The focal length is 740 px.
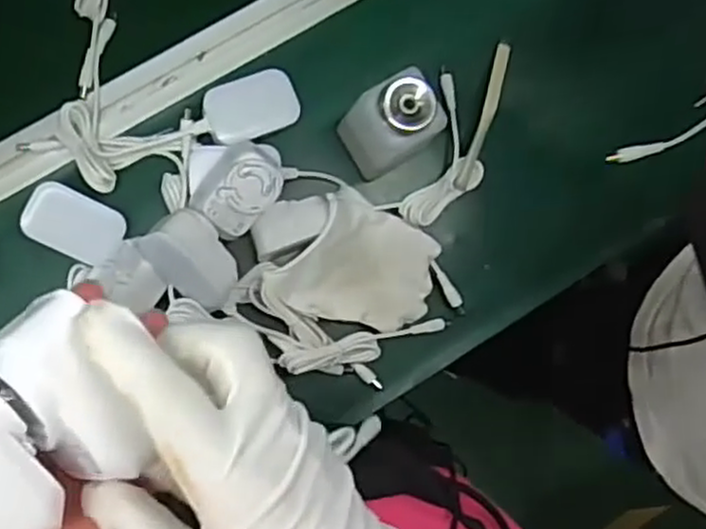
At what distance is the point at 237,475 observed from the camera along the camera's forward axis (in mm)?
223

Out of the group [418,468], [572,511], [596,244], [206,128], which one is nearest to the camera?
[418,468]

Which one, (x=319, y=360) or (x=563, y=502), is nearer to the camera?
(x=319, y=360)

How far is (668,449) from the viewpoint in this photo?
1.941ft

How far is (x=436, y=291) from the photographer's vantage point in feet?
1.992

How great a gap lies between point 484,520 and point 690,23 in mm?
416

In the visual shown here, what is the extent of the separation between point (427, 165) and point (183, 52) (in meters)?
0.219

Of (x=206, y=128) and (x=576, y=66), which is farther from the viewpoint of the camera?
(x=576, y=66)

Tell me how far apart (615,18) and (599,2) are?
0.019 meters

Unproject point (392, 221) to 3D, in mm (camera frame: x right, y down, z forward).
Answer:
(31, -34, 587)

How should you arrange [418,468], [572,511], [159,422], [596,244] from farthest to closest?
[572,511], [596,244], [418,468], [159,422]

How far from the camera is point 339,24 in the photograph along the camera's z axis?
65.7 cm

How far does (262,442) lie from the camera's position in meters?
0.233

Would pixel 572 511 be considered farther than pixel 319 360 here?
Yes

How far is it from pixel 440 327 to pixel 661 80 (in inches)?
10.63

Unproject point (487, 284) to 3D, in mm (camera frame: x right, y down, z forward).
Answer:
(113, 17, 626)

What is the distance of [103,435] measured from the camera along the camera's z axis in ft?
0.809

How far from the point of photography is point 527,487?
1.465 m

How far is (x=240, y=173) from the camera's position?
0.522 meters

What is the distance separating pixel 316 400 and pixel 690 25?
41.9 centimetres

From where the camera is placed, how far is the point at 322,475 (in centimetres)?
24.9

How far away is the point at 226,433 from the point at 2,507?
0.073 meters

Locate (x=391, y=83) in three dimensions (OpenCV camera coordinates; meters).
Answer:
(0.026, -0.122, 0.500)
